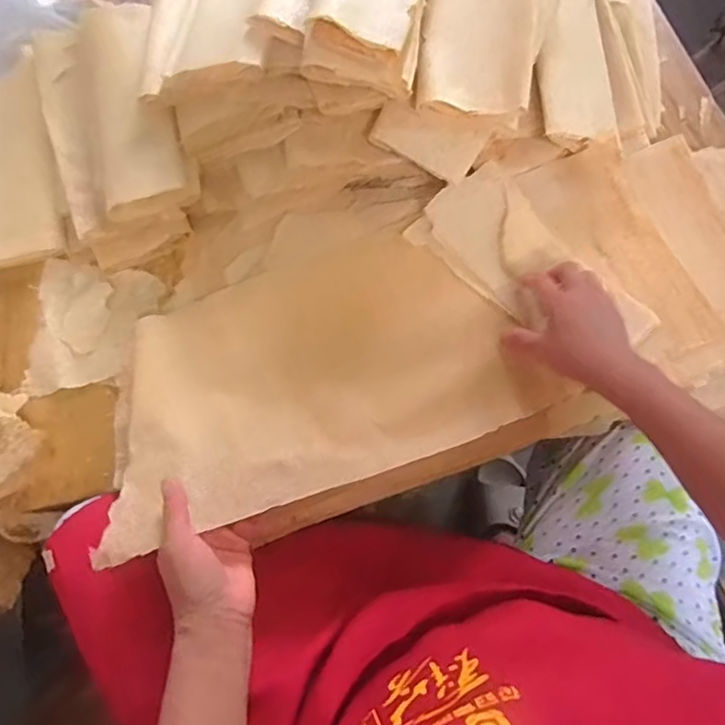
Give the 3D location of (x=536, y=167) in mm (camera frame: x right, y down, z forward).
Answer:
(205, -229, 650)

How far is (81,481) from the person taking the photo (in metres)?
0.597

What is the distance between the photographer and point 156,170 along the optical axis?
2.031 feet

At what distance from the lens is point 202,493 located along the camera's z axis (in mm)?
526

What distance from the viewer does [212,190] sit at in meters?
0.660

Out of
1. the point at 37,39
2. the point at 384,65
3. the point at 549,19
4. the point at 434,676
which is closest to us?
the point at 434,676

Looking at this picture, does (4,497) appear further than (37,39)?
No

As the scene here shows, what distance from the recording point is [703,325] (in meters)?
0.620

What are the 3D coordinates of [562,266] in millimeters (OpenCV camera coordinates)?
(205, -99, 575)

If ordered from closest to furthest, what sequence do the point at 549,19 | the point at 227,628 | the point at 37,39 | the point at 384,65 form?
the point at 227,628 < the point at 384,65 < the point at 549,19 < the point at 37,39

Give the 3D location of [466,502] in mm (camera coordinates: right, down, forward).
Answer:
(195, 260, 1095)

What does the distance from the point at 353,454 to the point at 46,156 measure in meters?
0.508

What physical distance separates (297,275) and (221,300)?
3.47 inches

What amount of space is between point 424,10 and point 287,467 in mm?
511

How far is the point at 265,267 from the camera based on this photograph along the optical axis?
0.645 meters

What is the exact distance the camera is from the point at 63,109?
67.1 cm

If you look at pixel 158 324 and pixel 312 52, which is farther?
pixel 158 324

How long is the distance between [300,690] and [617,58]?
77.3 centimetres

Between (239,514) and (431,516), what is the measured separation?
24.33 inches

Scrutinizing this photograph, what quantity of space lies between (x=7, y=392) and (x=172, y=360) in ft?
0.589

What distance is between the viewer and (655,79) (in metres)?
0.739

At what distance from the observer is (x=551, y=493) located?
61.8 cm
